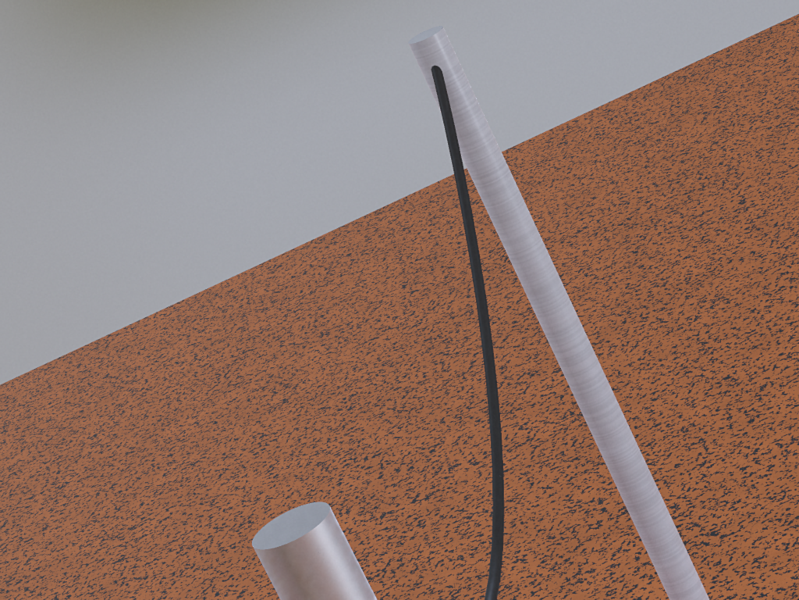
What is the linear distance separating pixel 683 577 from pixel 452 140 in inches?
9.74

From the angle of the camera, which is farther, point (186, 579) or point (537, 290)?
point (186, 579)

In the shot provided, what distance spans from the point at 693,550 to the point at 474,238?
7.403 ft

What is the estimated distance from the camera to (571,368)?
1250mm

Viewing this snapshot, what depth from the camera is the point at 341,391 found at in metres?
4.564

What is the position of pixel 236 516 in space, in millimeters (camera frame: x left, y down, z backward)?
(256, 339, -4228)

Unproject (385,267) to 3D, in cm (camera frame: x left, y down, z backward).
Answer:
(2.6, -6.1, -512.0)

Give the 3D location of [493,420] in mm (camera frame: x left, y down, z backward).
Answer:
(-39, 50, -1116)

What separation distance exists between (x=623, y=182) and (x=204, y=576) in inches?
51.06

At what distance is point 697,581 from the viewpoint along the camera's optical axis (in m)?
1.286

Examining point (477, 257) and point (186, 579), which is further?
point (186, 579)

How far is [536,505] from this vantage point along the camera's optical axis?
3733mm

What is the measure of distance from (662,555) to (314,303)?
3.846 meters

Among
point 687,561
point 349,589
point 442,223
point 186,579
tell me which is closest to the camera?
point 349,589

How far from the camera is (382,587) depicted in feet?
12.169

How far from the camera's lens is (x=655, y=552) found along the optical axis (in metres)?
1.279

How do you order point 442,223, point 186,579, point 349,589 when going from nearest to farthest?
point 349,589 → point 186,579 → point 442,223

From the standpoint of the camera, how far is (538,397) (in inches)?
162.02

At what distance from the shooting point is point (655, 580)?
334.6cm

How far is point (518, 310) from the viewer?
178.61 inches

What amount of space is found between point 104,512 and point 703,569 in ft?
4.916

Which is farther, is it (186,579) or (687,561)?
(186,579)

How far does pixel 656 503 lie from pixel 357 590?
404mm
